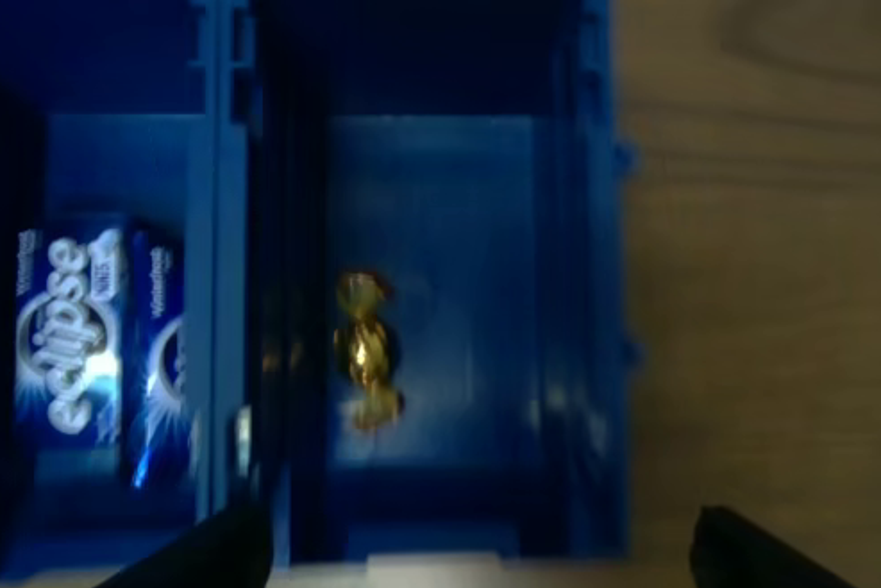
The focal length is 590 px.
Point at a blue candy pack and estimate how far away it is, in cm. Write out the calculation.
Pixel: (159, 429)
Opposite edges: (159, 235), (159, 485)
Span in pixels = 485 - 235 = 250 px
Physical span ≈ 8.2 cm
Depth = focal length · physical span / span in pixels = 590 · 8.2 / 250 = 19.4 cm
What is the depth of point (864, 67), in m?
0.248
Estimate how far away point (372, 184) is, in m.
0.225
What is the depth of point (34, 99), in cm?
20.7
